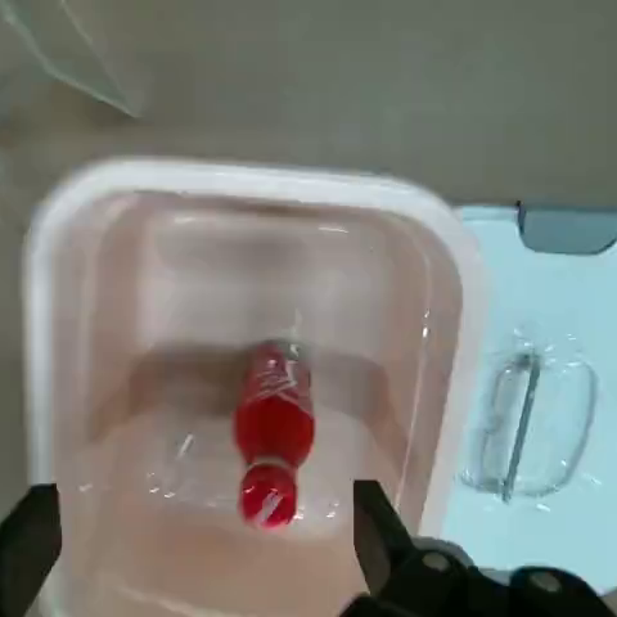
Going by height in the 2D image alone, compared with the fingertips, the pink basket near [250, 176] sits higher.
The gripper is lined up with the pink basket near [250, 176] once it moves 1.4 centimeters right and 10.9 centimeters up.
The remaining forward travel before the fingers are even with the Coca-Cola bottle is 13.3 centimeters.
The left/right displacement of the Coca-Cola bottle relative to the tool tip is 3.1 centimeters right.
